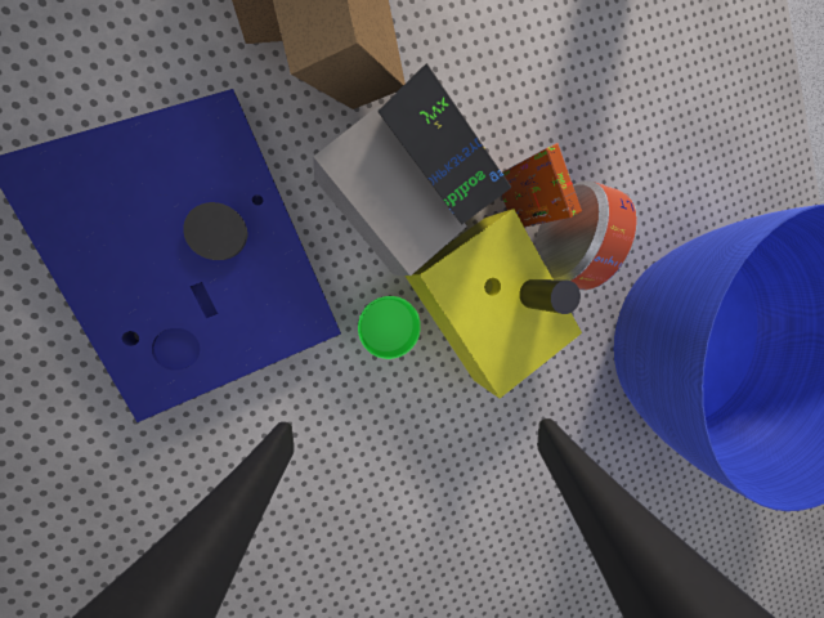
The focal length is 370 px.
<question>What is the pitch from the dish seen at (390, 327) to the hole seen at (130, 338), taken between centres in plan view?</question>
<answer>approximately 18.3 cm</answer>
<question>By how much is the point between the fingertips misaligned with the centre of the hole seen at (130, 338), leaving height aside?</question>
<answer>approximately 17.0 cm</answer>
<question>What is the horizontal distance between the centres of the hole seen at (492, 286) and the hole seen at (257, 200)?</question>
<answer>approximately 18.2 cm</answer>
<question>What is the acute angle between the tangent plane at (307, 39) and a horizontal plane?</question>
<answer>approximately 35 deg</answer>
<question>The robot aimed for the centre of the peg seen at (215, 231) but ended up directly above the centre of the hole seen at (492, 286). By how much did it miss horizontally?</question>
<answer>approximately 20.2 cm</answer>
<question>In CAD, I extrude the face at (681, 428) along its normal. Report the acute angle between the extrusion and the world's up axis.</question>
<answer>approximately 85 deg</answer>
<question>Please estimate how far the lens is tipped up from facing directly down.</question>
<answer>approximately 15 deg</answer>
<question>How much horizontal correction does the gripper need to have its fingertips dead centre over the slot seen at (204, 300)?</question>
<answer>approximately 13.1 cm</answer>
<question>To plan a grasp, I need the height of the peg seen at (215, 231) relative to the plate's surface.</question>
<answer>approximately 0.7 cm</answer>
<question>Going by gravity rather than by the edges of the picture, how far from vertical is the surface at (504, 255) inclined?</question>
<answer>approximately 90 deg</answer>
